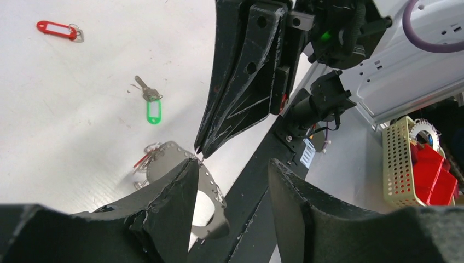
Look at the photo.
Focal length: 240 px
To wedge a folded napkin into the gap between the red tag located at (56, 29) and the green tag located at (154, 110), which side of the red tag located at (56, 29) should it go against, from the camera's view: right or left?
A. left B. right
B
Scanning the image right to left, which of the red tag located at (56, 29) or the green tag located at (154, 110) would the arm reach last?
A. the green tag B. the red tag
B
